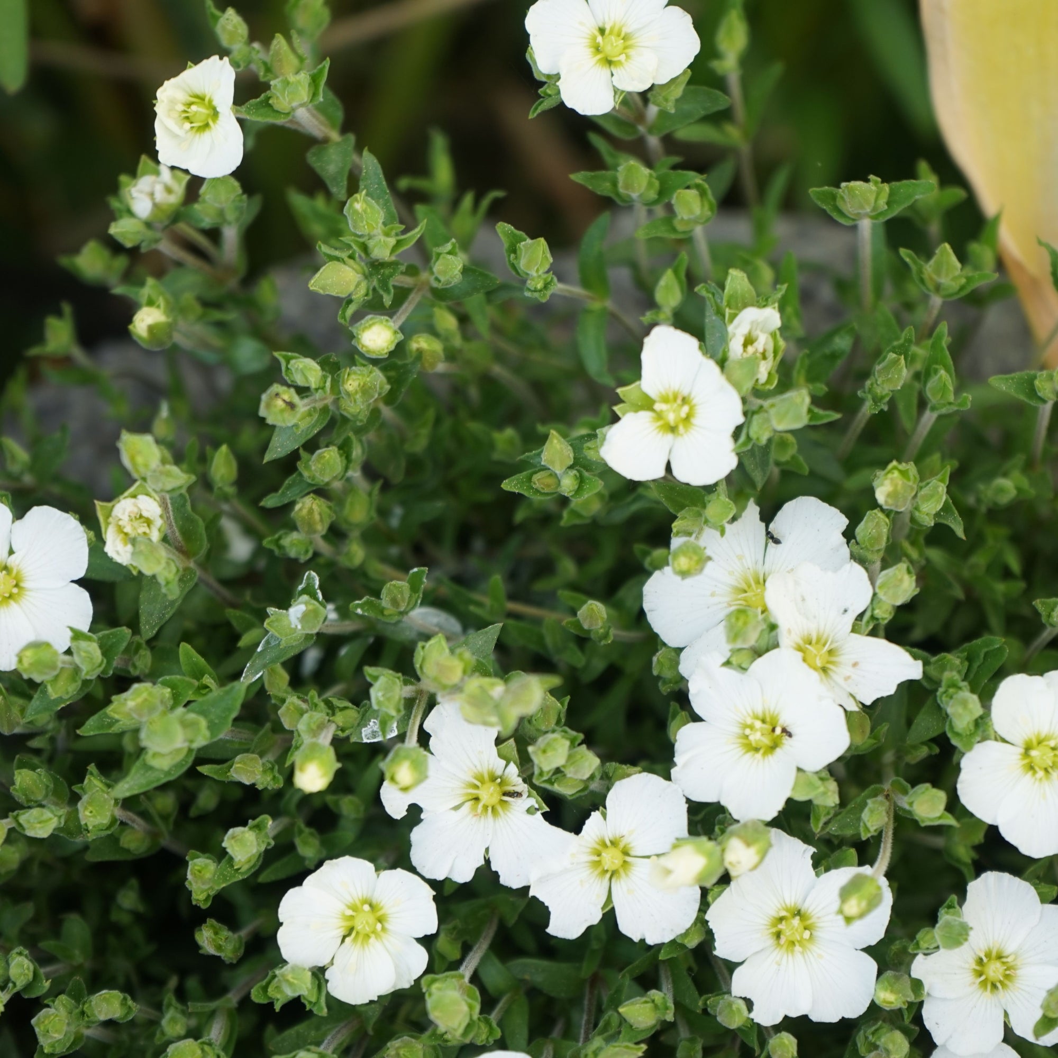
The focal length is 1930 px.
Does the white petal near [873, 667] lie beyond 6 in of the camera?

Yes

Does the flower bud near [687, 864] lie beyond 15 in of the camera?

No

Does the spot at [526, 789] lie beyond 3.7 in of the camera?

Yes

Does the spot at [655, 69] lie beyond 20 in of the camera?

No

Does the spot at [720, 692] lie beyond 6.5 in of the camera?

Yes

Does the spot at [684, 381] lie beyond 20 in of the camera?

No

